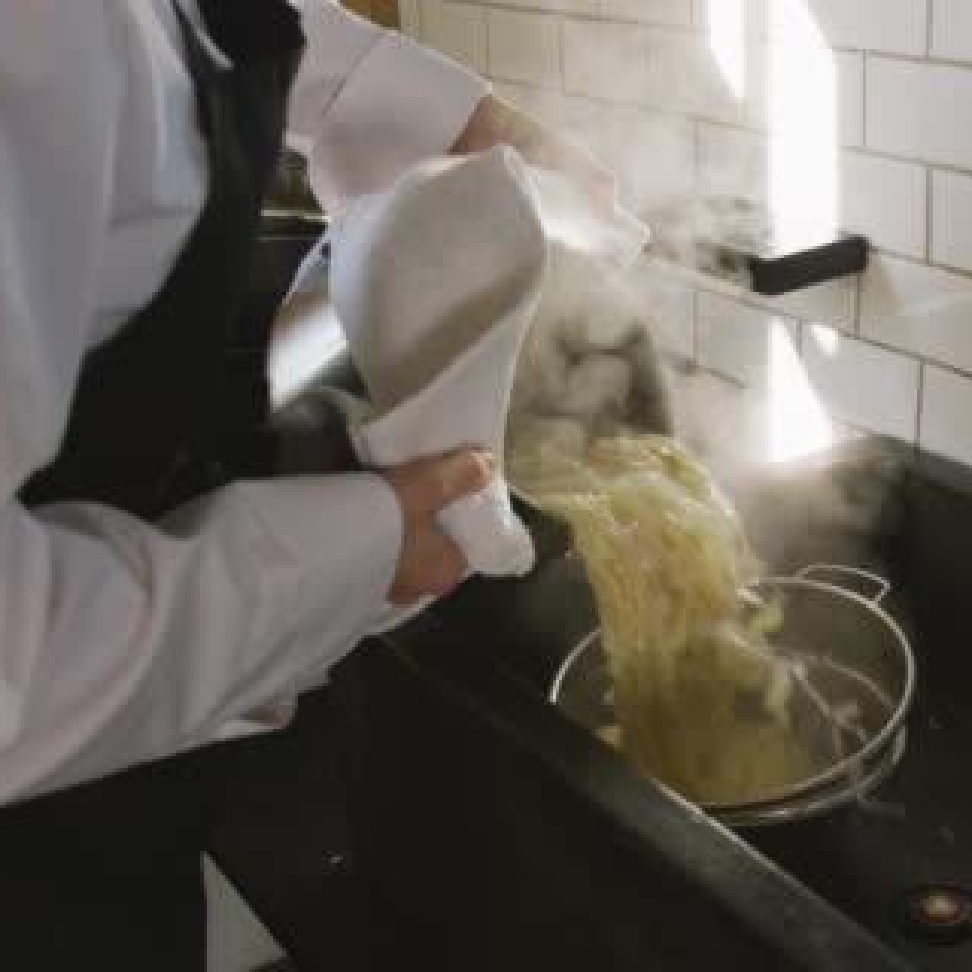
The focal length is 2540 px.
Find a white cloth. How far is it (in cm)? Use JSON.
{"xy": [460, 317], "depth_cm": 155.4}
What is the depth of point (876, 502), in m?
2.035
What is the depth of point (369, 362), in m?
1.561
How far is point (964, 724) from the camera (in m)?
1.993
